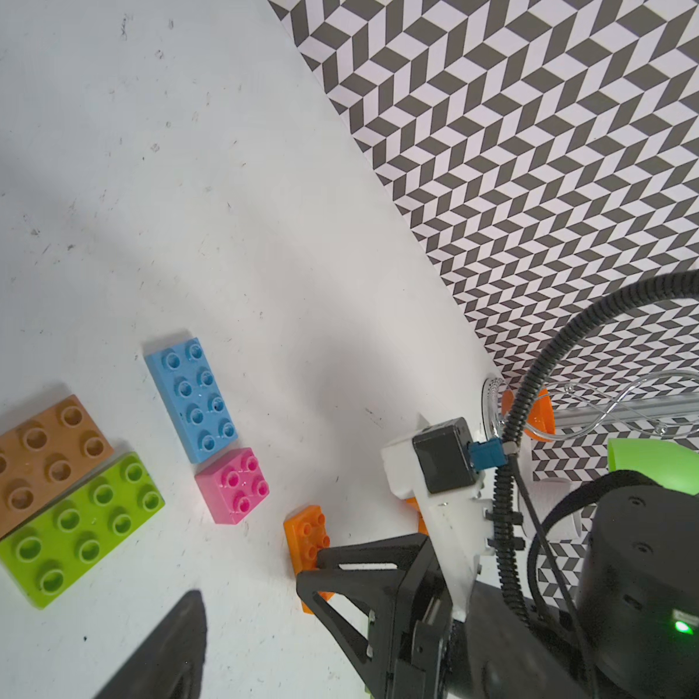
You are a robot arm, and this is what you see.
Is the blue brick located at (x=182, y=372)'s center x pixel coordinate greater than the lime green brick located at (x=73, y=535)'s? Yes.
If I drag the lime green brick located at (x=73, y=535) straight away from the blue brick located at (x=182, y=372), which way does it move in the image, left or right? Left.
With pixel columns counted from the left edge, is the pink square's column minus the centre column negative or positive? Negative.
